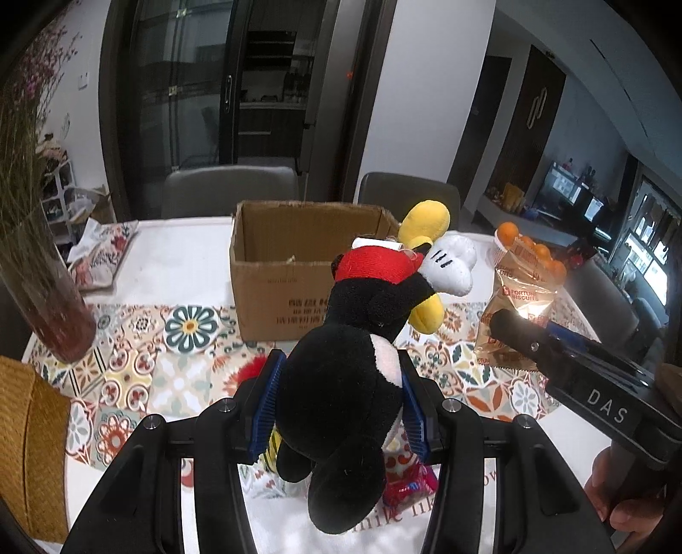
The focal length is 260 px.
Query: If I'm looking through this camera, how far away is the cardboard box at (307,264), in millimetres?
Result: ~276 mm
Query: Need to know if the spot at pixel (362,339) is further from the camera than the patterned runner at (141,367).
Result: No
Query: Depth reading at the spot at pixel (380,318), in millimetres?
Result: ~99 mm
Query: the depth at the plush mouse toy at (354,362), in millimetres?
Result: ~87 mm
Query: camera to the spot at pixel (279,215) distance pls
(in millimetres)
Result: ~380 mm
Query: Would you say the spot at pixel (175,164) or the spot at pixel (329,404) is farther from the camera?
Result: The spot at pixel (175,164)
Query: What's the z-distance of the spot at pixel (428,403) from the camera, in millimetres?
Result: ~76 mm
Query: Give me the depth of the spot at pixel (340,470). (in millimetres)
Result: ~63 mm
